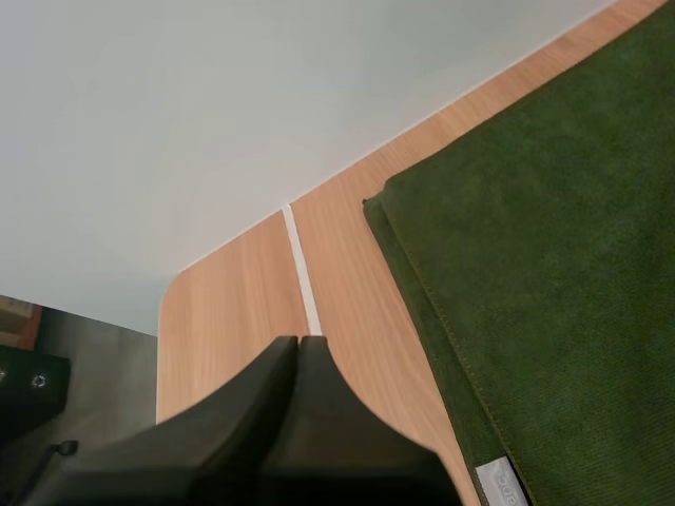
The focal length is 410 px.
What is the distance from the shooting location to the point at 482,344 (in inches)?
12.05

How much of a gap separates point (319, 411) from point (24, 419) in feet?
7.117

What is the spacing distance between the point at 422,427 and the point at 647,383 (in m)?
0.149

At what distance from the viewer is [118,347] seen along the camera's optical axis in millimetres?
1699

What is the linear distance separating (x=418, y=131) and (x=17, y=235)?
43.8cm

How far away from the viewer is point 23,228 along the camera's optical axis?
1.382 ft

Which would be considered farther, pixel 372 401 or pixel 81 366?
pixel 81 366

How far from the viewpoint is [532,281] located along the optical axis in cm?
30.8

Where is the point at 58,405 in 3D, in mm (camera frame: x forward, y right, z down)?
(1684, -1186, 642)

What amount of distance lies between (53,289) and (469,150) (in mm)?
518

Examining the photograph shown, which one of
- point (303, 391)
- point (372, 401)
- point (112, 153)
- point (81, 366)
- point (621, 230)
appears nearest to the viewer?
point (303, 391)

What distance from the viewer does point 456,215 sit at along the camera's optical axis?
0.365 m

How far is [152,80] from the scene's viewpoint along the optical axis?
0.336 meters

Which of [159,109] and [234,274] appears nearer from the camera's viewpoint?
[159,109]

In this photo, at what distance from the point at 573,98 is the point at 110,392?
181.8 centimetres

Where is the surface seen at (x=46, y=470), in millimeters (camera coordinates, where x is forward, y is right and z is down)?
(1531, -1119, 829)

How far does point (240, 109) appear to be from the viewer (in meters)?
0.378

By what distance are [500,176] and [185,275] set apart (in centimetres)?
40.0

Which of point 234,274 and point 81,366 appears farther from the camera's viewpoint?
point 81,366

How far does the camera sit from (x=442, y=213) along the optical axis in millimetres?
373

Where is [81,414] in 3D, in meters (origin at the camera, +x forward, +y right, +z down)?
(1.635, -1.058, 0.662)

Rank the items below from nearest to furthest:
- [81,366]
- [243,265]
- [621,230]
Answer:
[621,230] → [243,265] → [81,366]

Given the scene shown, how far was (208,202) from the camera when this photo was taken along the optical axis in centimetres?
46.0
